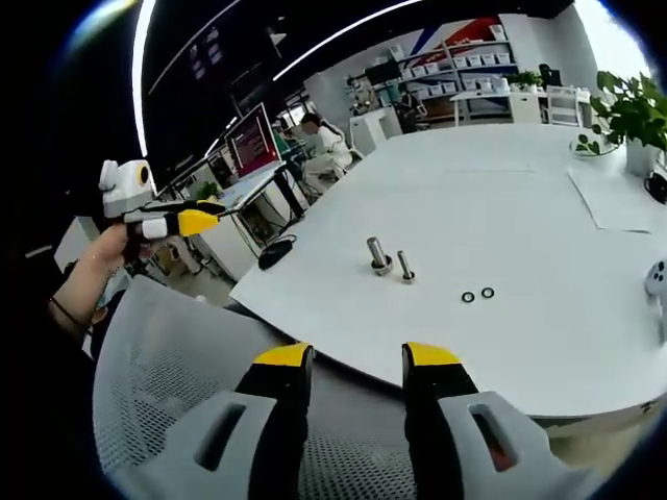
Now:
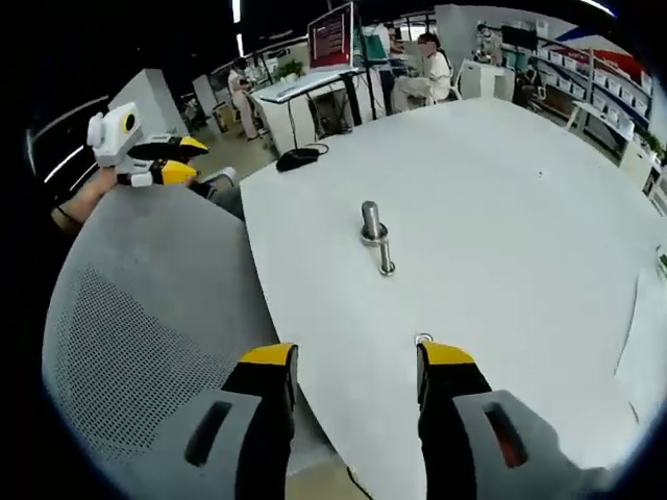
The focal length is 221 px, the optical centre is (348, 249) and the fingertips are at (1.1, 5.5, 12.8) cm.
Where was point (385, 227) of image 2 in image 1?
[388, 257]
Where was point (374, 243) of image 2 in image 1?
[386, 269]
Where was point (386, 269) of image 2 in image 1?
[408, 277]
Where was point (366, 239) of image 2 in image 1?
[378, 269]
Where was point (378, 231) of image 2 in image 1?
[385, 260]
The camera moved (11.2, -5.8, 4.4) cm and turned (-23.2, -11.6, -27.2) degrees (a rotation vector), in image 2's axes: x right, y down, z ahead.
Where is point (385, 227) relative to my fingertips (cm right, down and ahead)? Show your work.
Same point in image 1: (388, 257)
Lens distortion: small
Corrected for the turn = (388, 257) rotated by (23.2, 11.6, 27.2) degrees = (452, 196)
Shift in x = 452 - 385 = 67 px
Pixels from centre = 452 - 348 = 104 px
Depth = (focal length * move right - pixels from centre * move ahead) / shift = (221 * 11.2 - 104 * 4.4) / 67 = (2475.2 - 457.6) / 67 = 2017.6 / 67 = 30.1 cm
Right of the camera = (x - centre x) * depth / focal length = (385 - 348) * 30.1 / 221 = 5.0 cm
Down from the camera = (y - centre y) * depth / focal length = (227 - 249) * 30.1 / 221 = -3.0 cm
From the fingertips = (right, down, depth) - fingertips = (5.0, -3.0, 30.1) - (1.1, 5.5, 12.8) = (3.9, -8.5, 17.3) cm
Between the fingers? no
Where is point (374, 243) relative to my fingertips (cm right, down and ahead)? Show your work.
Same point in image 1: (386, 269)
Lens distortion: small
Corrected for the turn = (386, 269) rotated by (23.2, 11.6, 27.2) degrees = (442, 207)
Shift in x = 442 - 374 = 68 px
Pixels from centre = 442 - 348 = 94 px
Depth = (focal length * move right - pixels from centre * move ahead) / shift = (221 * 11.2 - 94 * 4.4) / 68 = (2475.2 - 413.6) / 68 = 2061.6 / 68 = 30.3 cm
Right of the camera = (x - centre x) * depth / focal length = (374 - 348) * 30.3 / 221 = 3.6 cm
Down from the camera = (y - centre y) * depth / focal length = (243 - 249) * 30.3 / 221 = -0.8 cm
From the fingertips = (right, down, depth) - fingertips = (3.6, -0.8, 30.3) - (1.1, 5.5, 12.8) = (2.5, -6.3, 17.5) cm
Between the fingers? no
